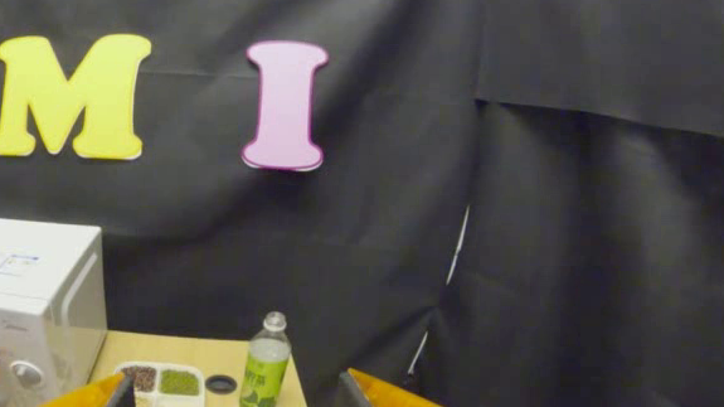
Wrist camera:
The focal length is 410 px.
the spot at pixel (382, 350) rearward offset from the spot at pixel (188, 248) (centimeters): 23.3
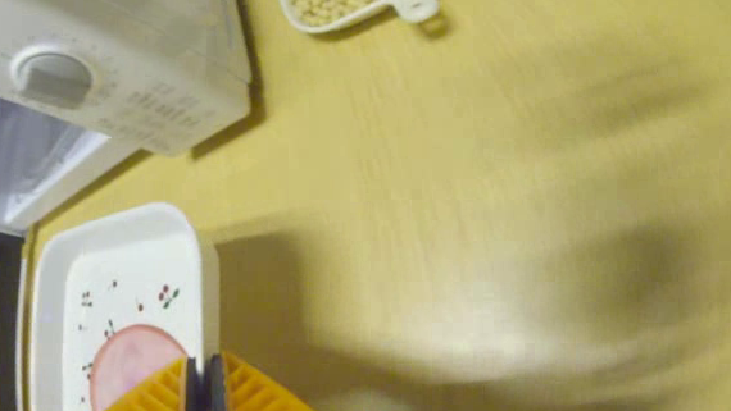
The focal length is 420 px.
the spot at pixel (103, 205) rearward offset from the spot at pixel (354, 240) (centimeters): 11.4
